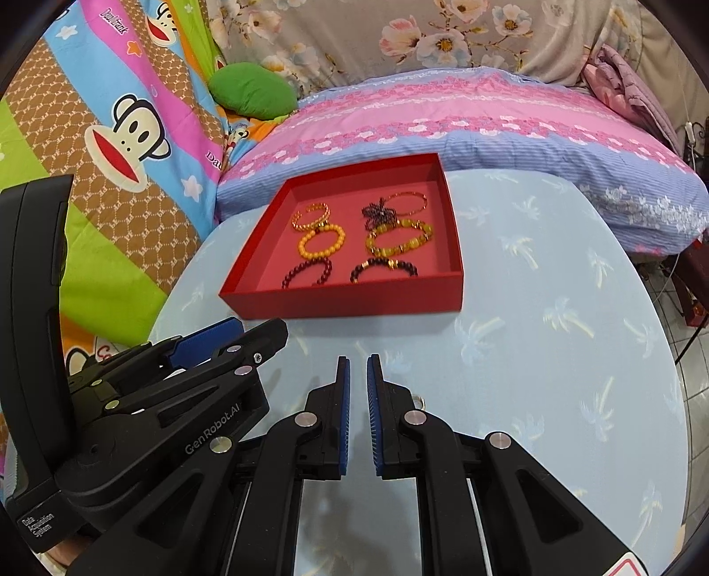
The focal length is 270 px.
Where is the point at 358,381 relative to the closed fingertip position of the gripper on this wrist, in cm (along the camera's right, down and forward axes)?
(0.1, 3.2, 9.0)

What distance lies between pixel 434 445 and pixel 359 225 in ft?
1.035

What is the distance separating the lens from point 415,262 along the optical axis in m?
0.282

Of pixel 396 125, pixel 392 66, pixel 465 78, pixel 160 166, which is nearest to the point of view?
pixel 160 166

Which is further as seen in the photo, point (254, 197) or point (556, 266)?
point (254, 197)

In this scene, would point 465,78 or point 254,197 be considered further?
point 465,78

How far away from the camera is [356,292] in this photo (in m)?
0.226

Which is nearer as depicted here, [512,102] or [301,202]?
[301,202]

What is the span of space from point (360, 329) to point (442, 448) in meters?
0.188

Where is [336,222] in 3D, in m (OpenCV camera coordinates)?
(-0.027, -0.104, 0.368)

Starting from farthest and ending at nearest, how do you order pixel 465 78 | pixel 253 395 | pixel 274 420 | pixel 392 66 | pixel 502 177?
pixel 392 66 > pixel 465 78 > pixel 502 177 > pixel 274 420 > pixel 253 395

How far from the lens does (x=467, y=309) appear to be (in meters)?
0.232

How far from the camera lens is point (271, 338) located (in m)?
0.144

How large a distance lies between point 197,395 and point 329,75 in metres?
1.266

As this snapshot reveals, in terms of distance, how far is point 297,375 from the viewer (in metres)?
0.238

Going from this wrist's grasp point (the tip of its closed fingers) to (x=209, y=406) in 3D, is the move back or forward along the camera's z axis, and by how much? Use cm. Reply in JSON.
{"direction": "back", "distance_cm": 6.0}

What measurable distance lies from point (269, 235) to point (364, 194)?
0.153 meters

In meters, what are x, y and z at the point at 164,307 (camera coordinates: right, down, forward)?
(-0.316, 0.016, 0.374)

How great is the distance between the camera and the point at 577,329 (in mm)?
182

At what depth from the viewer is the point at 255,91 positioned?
68.9 cm

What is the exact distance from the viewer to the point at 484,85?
617 millimetres

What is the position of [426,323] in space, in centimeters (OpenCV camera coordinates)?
(6.2, 2.2, 23.4)

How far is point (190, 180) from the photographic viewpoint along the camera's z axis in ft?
1.483

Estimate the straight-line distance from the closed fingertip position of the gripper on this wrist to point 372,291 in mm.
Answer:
104

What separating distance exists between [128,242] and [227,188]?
0.254m

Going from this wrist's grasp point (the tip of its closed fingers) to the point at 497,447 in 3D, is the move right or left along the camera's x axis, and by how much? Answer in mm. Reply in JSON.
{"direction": "right", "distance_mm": 39}

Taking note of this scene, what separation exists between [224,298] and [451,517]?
0.279 metres
